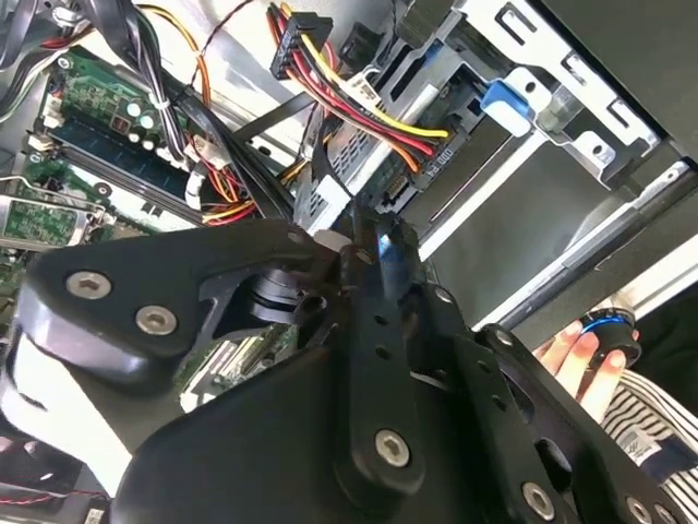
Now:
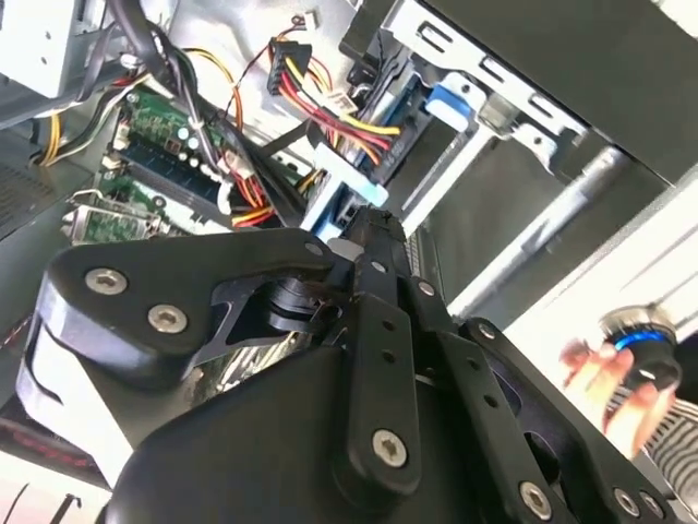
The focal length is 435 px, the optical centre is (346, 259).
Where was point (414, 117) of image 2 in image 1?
[462, 117]
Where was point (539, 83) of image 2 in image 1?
[627, 88]
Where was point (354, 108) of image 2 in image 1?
[378, 99]
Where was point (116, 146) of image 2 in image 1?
[47, 124]
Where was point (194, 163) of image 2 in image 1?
[149, 145]
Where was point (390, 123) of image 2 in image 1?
[424, 121]
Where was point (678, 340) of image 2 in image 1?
[636, 320]
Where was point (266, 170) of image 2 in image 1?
[245, 160]
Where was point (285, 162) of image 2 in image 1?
[256, 145]
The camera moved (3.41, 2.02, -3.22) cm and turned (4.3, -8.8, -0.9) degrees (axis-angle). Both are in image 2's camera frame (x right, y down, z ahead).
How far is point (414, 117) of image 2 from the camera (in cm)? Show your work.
In image 1: (462, 117)
Lens distortion: small
With the camera's turn undone = (462, 117) rotated by (-4.3, 8.8, 0.9) degrees = (536, 148)
Parallax in x = 536 - 414 = 122 px
Pixels from centre = 536 - 346 = 190 px
Depth = (focal length * move right - pixels from centre * move ahead) / parallax = (435 * 3.41 - 190 * (-3.22)) / 122 = (1483.35 - (-611.8)) / 122 = 2095.15 / 122 = 17.2 cm
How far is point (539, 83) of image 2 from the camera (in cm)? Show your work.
In image 1: (627, 88)
Lens distortion: small
With the camera's turn undone = (627, 88) rotated by (-4.3, 8.8, 0.9) degrees = (726, 112)
Parallax in x = 726 - 539 = 187 px
Pixels from centre = 726 - 346 = 380 px
Depth = (focal length * move right - pixels from centre * move ahead) / parallax = (435 * 3.41 - 380 * (-3.22)) / 187 = (1483.35 - (-1223.6)) / 187 = 2706.95 / 187 = 14.5 cm
